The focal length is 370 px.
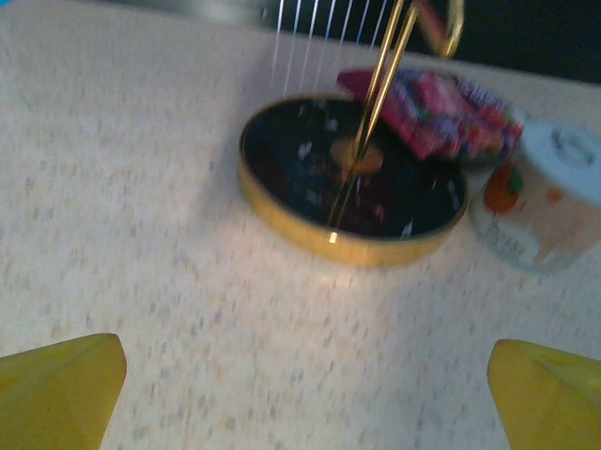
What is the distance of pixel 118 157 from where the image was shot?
23.5cm

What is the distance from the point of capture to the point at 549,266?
224mm

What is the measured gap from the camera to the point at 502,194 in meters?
0.222

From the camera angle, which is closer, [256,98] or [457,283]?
[457,283]

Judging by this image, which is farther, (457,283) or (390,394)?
(457,283)

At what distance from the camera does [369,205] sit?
213 millimetres

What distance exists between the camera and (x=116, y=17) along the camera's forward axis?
1.227ft

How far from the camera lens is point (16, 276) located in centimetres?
17.0

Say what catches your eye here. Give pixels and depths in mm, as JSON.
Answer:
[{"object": "snack packet", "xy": [441, 112], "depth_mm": 275}]

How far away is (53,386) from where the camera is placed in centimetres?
7.0

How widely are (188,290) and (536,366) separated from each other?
0.149 meters

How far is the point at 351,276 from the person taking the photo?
0.667 ft

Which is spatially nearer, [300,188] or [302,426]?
[302,426]

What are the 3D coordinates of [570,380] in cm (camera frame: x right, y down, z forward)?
(5.1, 2.9, 6.8)

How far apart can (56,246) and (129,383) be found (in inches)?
3.35

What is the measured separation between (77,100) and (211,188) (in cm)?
13.5

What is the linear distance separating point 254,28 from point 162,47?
0.377ft

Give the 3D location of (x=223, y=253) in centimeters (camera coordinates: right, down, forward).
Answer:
(-4.2, 1.6, 19.9)
